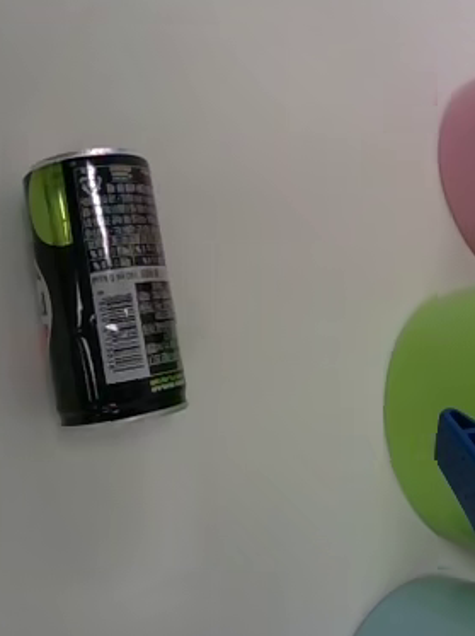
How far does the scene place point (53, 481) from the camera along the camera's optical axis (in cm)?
27.8

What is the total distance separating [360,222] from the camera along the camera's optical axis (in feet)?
1.261

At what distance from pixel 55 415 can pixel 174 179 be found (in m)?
0.124

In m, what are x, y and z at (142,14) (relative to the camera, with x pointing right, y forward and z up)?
(-0.048, 0.322, 0.153)

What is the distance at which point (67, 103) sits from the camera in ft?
0.973

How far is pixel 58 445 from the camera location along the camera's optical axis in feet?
0.920

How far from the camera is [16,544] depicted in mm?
268

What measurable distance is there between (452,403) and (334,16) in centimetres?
23.3

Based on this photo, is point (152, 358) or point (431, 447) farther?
point (431, 447)

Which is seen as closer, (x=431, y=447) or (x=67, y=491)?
(x=67, y=491)

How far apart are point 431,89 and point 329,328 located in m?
0.185

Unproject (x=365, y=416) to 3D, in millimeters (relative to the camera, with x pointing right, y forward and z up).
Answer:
(67, 370, -52)

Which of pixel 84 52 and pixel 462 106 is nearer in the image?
pixel 84 52

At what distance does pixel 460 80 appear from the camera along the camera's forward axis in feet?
1.468

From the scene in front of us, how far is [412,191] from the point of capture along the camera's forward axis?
0.410 metres

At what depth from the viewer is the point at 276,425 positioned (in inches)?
13.35

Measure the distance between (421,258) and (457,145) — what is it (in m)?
0.076

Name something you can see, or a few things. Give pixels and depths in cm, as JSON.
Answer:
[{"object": "can", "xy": [104, 289], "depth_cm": 24.6}]
